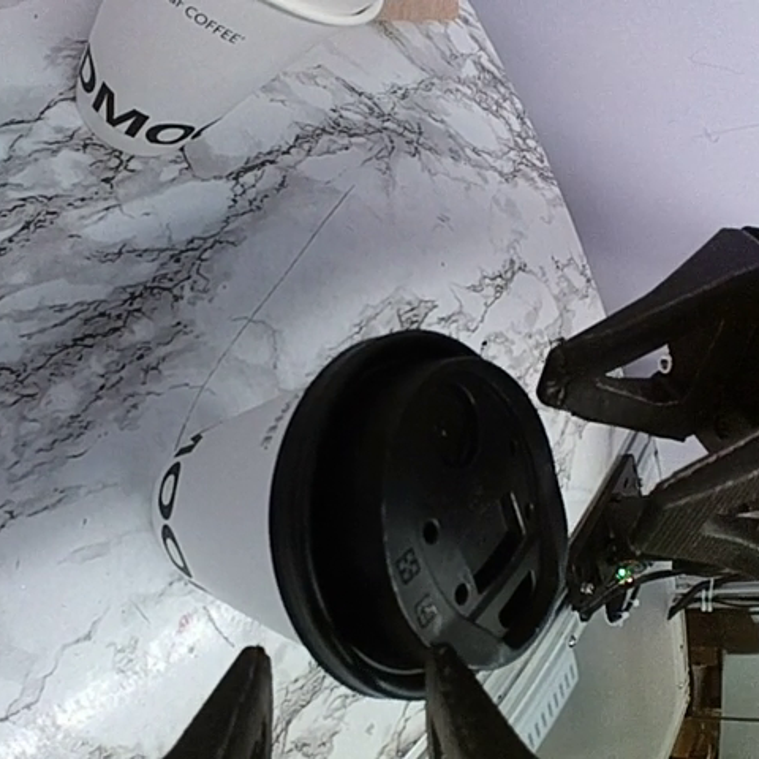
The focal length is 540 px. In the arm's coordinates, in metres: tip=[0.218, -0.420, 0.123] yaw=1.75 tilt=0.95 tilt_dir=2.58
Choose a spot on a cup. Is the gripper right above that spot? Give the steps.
Cup: at (166, 64)
Where the gripper would land: (345, 667)
Gap right in the image ≈ -0.030 m
Gap up in the image ≈ 0.167 m
Image right, in the arm's axes = (cos(yaw), sin(yaw)) = (cos(1.75), sin(1.75)) = (-0.178, 0.984)
Image up, in the arm's axes = (-sin(yaw), cos(yaw)) = (-0.984, -0.178)
Move = gap right * image right + gap up * image up = -0.030 * (-0.178, 0.984) + 0.167 * (-0.984, -0.178) = (-0.159, -0.059) m
Target = tip + move = (0.218, -0.420) + (-0.159, -0.059) = (0.059, -0.479) m
Length of the move = sqrt((-0.159)^2 + (-0.059)^2) = 0.170 m
Lined up (within 0.02 m)? 0.170 >= 0.02, so no
